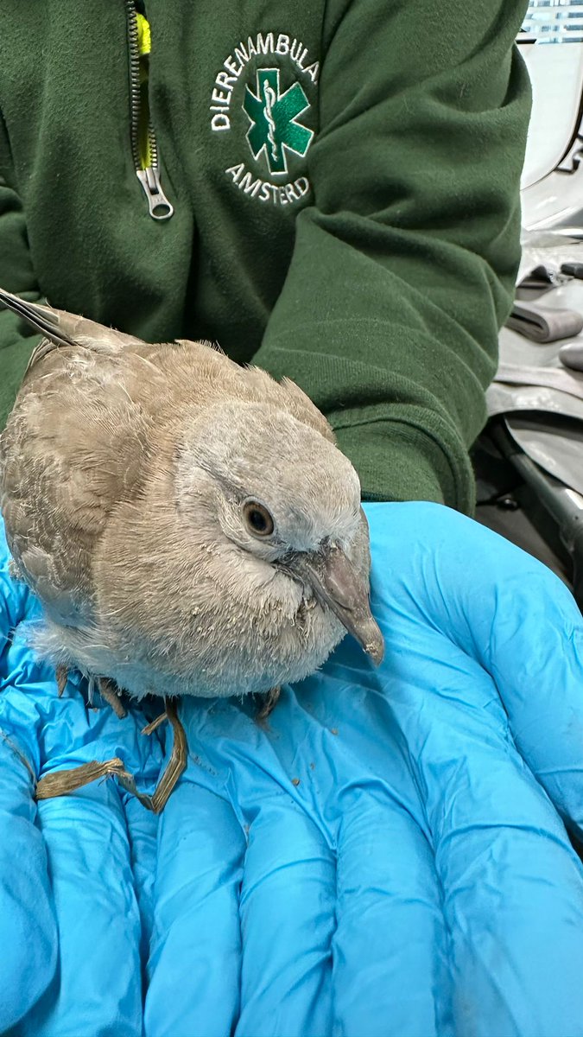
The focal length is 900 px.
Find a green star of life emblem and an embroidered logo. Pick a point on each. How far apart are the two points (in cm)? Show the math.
Green star of life emblem: at (276, 120), depth ≈ 35.2 cm
Embroidered logo: at (268, 115), depth ≈ 34.9 cm
Offset in the image plane ≈ 0.3 cm
Depth offset = 35.2 − 34.9 = 0.3 cm
Distance = √(offset in the image plane² + depth offset²) = √(0.3² + 0.3²) = 0.4 cm
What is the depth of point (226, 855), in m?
0.238
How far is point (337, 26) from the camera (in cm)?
34.0
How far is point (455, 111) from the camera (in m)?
0.331
